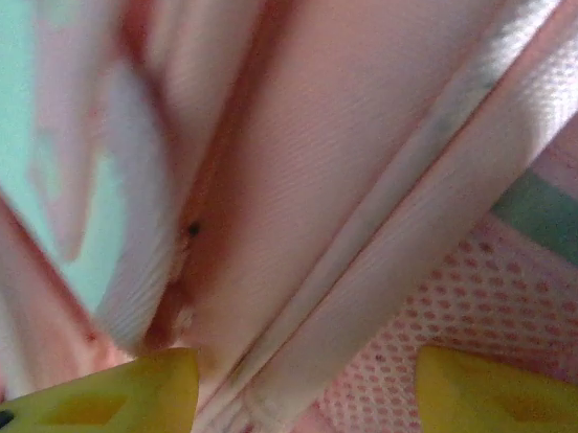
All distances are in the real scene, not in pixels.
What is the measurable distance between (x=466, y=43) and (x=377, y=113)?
1.8cm

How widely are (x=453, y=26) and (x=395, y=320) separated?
57 mm

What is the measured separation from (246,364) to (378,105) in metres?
0.066

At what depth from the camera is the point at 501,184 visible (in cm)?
6.8

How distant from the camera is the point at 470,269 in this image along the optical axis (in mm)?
77

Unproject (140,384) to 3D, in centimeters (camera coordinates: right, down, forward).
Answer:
(-2.6, 3.0, 7.3)

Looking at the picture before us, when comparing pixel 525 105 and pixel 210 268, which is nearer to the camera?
pixel 525 105

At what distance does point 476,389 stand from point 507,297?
19mm

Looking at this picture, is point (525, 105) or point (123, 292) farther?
point (123, 292)

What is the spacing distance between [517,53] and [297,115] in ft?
0.125

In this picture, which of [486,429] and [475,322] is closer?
[486,429]

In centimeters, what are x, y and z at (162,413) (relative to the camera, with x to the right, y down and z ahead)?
(-2.2, 3.5, 7.3)

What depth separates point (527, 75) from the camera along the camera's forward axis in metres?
0.060

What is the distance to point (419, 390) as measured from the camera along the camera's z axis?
0.292 feet

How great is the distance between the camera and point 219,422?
10.6 cm

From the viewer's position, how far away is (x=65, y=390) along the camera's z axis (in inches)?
2.82

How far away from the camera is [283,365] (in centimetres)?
9.4

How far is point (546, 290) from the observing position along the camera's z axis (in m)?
0.073

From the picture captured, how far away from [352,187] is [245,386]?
0.058 m

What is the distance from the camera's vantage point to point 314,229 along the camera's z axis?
0.272 ft

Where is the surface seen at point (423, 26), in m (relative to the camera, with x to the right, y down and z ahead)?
(0.022, -0.031, 0.066)
